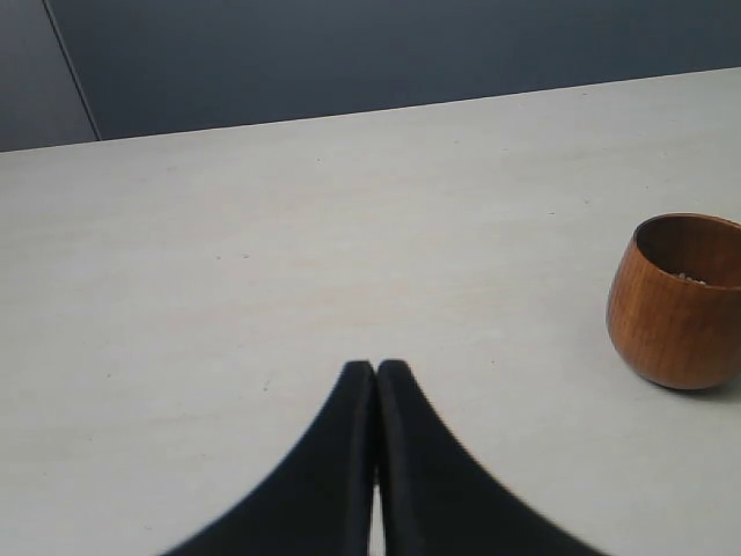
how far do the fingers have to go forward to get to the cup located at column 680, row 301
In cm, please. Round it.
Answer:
around 15 cm
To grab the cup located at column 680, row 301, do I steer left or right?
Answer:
right
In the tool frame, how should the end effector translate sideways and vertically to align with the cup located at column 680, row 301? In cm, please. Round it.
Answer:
right: 15 cm, down: 5 cm
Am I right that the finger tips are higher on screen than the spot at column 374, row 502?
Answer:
yes
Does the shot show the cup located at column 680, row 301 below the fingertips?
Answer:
no
